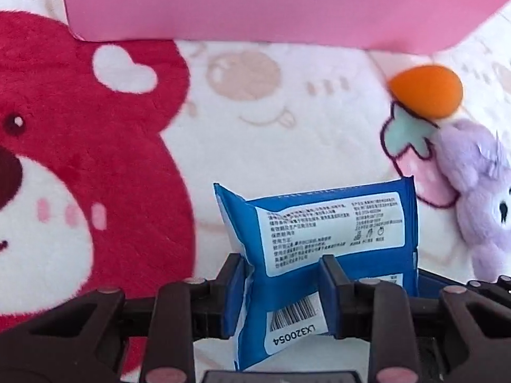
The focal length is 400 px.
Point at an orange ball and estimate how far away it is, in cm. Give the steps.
Position in the image: (425, 91)
Opposite edges: (418, 65), (436, 120)
Size in pixels = sqrt((436 - 418)^2 + (120 - 65)^2) = 58 px
Physical size ≈ 3.9 cm
Depth = focal length * physical size / size in pixels = 400 * 3.9 / 58 = 26.9 cm
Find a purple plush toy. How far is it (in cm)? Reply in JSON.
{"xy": [496, 206], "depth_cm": 22.3}
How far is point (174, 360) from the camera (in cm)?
6.7
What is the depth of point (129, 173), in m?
0.189
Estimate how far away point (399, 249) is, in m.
0.180
